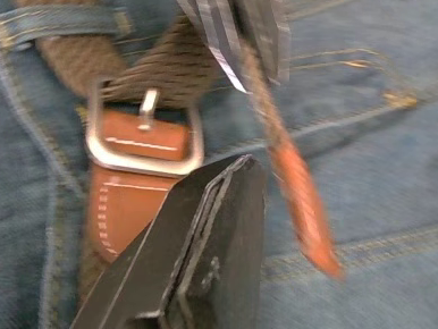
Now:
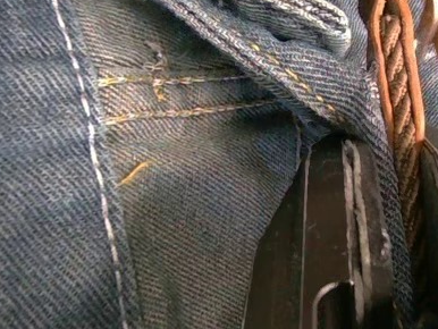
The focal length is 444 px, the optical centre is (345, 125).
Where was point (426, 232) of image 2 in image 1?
on the gripper
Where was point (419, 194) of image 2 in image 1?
on the gripper
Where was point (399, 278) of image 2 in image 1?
on the gripper
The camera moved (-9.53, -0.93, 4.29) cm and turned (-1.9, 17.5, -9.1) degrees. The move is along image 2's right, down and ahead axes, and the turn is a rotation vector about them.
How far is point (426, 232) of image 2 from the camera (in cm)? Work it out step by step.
In image 1: it moves with the camera, so can't triangulate
Depth ≈ 7.2 cm
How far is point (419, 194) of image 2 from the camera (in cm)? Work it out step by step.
In image 1: it moves with the camera, so can't triangulate
Depth ≈ 7.5 cm
